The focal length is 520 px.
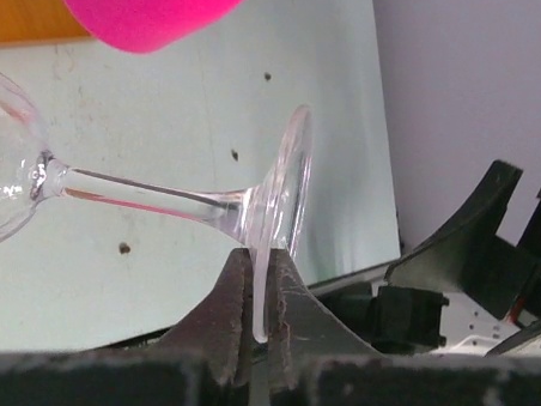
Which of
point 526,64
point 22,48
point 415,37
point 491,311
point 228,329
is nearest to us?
point 228,329

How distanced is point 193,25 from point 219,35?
1.157 ft

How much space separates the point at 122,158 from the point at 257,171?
0.19 meters

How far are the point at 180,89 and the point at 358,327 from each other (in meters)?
0.36

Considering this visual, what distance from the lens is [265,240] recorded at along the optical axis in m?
0.13

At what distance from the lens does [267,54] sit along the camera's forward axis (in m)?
0.64

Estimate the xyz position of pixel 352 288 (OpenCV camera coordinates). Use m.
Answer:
(0.117, 0.121, 0.735)

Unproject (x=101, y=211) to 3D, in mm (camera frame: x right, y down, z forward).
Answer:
(-146, 7, 443)

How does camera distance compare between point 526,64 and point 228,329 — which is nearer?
point 228,329

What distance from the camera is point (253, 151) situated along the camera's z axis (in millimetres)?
605

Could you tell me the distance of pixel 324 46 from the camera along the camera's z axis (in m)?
0.75

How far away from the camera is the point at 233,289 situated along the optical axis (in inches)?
4.22

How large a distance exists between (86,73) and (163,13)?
243 millimetres

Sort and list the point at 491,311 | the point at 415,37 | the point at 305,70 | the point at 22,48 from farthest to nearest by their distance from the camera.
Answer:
the point at 415,37, the point at 305,70, the point at 22,48, the point at 491,311

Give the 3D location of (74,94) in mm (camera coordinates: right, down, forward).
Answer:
(-165, -92, 432)

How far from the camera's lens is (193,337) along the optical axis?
0.08 metres

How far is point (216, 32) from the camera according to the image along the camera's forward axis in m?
0.57

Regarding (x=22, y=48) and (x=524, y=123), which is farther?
(x=524, y=123)

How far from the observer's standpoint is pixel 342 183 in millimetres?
757

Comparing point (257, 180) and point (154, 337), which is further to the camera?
point (257, 180)

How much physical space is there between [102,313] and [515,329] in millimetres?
320

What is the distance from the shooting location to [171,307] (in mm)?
494

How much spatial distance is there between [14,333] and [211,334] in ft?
1.16
